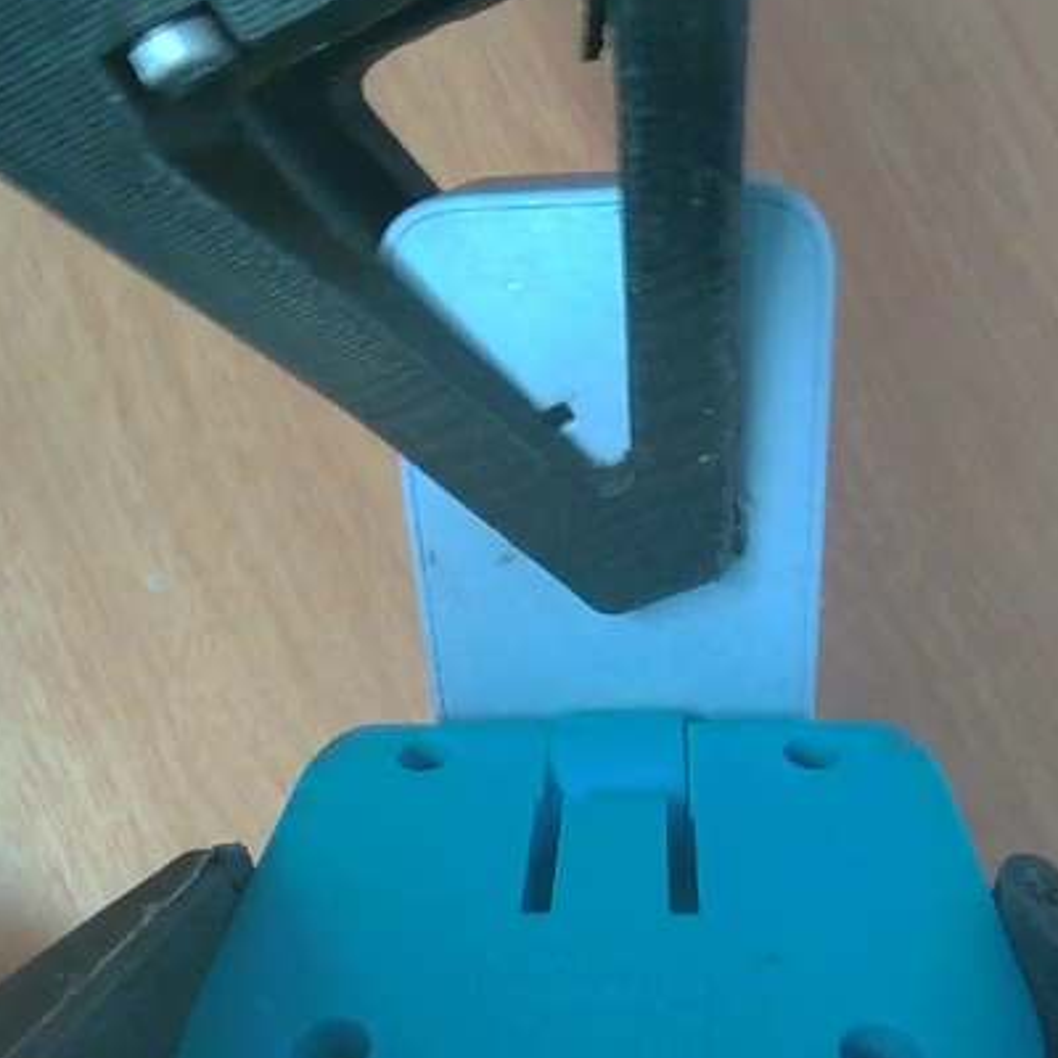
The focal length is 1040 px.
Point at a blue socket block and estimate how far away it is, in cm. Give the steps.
Location: (622, 948)
Edges: (223, 949), (1006, 949)
Span in pixels = 1006 - 223 = 783 px
Actual span ≈ 6.3 cm
Depth = focal length × actual span / span in pixels = 1040 × 6.3 / 783 = 8.4 cm
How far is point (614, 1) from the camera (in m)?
0.074
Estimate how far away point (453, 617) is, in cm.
11.2
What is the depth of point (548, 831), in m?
0.099
